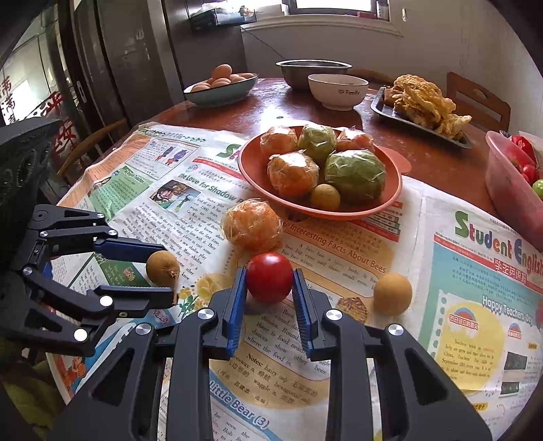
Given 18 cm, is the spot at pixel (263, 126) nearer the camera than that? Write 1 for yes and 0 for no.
0

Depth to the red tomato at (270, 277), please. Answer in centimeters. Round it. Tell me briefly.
About 11 cm from the camera.

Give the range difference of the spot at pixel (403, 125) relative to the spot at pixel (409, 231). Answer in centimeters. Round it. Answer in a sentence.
The spot at pixel (403, 125) is 12 cm farther back.

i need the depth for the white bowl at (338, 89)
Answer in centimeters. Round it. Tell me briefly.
Around 27 cm.

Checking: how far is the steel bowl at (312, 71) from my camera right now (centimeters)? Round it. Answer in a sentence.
Its depth is about 35 cm.

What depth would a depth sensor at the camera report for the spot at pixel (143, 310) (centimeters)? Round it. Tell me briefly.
Roughly 10 cm.

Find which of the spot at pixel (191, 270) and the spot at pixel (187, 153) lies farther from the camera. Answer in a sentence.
The spot at pixel (187, 153) is the farther one.

